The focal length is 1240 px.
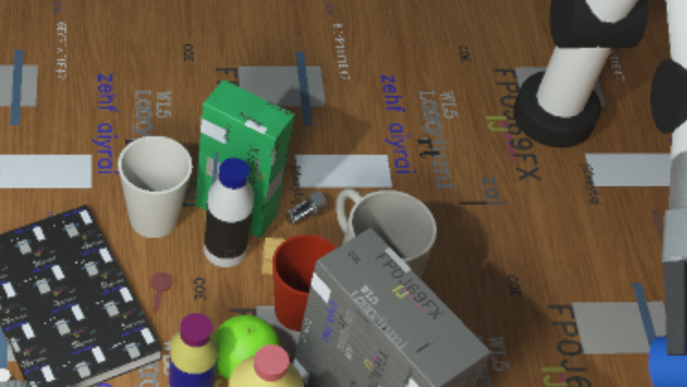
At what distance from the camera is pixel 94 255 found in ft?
4.21

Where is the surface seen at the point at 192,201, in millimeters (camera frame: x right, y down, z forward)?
(-168, 9, 1367)

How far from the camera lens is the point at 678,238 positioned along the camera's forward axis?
1191 mm

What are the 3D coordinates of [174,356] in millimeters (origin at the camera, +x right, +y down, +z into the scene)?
(-159, 154, 1153)

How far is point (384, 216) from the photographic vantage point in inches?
51.81

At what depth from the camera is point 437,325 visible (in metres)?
1.07

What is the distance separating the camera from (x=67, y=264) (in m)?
1.27

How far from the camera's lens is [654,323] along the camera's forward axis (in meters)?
1.36

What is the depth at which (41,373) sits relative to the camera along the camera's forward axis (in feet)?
3.90

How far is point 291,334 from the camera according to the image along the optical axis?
1282 millimetres

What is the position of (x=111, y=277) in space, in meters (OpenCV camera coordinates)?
(-0.241, 0.087, 1.269)

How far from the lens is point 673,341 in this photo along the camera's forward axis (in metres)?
1.15
